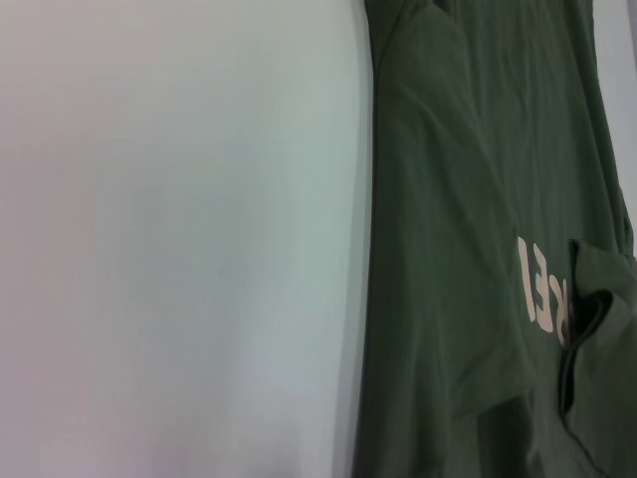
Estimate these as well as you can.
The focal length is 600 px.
Q1. Is the camera closer to point (47, 66) than to the shirt at (468, 199)?
A1. Yes

Q2. Where along the depth axis is point (350, 265), counting from the camera?
A2. About 8.6 inches

Q3. Which of the two, point (100, 349) or point (330, 399), is further from the camera?
A3. Point (330, 399)

Q4. Let me check the distance from the shirt at (468, 199) to point (47, 66).
A4. About 7.6 inches

Q5. What depth would a depth sensor at the camera report for point (444, 383)?
A5. About 9.0 inches

Q6. Find the distance between point (330, 399) and point (444, 383).
A6. About 2.1 inches

Q7. What depth does the camera see point (124, 224) at?
A7. About 5.7 inches

Q8. Depth reading at point (21, 415)?
A8. About 4.7 inches

